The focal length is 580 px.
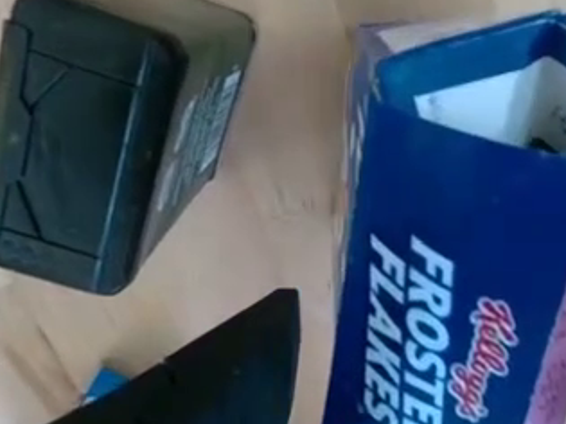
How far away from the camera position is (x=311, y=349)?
22.8 centimetres

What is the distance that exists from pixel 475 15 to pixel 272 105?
71mm

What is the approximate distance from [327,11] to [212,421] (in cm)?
14.5

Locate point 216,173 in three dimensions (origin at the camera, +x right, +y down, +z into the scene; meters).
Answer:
(-0.022, -0.013, 0.206)

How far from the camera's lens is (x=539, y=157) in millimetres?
61

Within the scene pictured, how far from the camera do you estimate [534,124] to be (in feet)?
0.23

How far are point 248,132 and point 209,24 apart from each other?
6.0cm

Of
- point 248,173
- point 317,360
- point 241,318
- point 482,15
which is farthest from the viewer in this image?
point 317,360

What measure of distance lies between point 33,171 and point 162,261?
102 millimetres

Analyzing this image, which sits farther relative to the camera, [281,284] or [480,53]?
[281,284]

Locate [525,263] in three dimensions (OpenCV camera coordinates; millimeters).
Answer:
(28, 6, 65)

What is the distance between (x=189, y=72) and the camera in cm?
11.8

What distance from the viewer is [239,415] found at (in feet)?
0.25

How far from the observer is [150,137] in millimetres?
118

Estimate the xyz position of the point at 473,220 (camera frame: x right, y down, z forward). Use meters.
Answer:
(0.022, 0.001, 0.065)

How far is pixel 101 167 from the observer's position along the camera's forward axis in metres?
0.12

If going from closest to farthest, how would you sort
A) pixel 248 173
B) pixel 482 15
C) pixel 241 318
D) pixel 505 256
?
1. pixel 505 256
2. pixel 241 318
3. pixel 482 15
4. pixel 248 173

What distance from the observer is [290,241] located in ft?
0.69

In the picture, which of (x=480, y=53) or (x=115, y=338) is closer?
(x=480, y=53)

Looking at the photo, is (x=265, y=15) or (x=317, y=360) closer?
(x=265, y=15)

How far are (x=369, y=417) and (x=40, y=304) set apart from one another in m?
0.18

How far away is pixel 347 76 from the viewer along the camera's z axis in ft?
0.62

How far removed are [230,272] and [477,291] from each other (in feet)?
0.52
